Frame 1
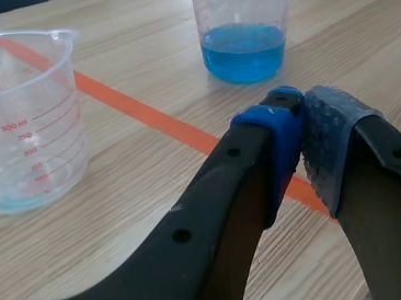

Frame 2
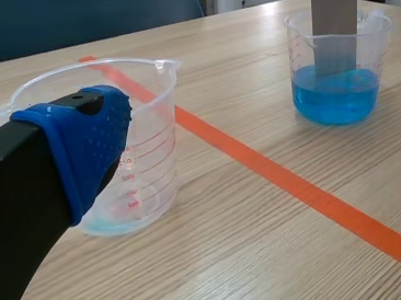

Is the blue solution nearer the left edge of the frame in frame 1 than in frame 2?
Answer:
yes
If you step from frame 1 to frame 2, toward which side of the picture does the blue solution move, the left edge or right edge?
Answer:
right edge
